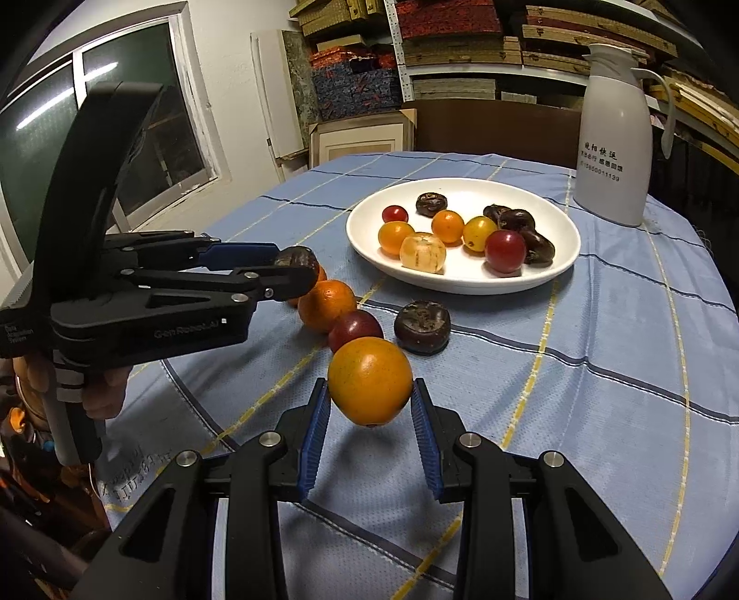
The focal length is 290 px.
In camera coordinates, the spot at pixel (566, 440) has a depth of 12.8 centimeters.
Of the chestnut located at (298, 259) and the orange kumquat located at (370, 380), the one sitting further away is the chestnut.
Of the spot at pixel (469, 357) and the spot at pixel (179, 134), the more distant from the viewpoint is the spot at pixel (179, 134).
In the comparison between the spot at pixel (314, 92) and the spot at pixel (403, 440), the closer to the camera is the spot at pixel (403, 440).
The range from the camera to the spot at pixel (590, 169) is 29.6 centimeters.
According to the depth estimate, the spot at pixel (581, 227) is 30.1 centimeters from the camera.
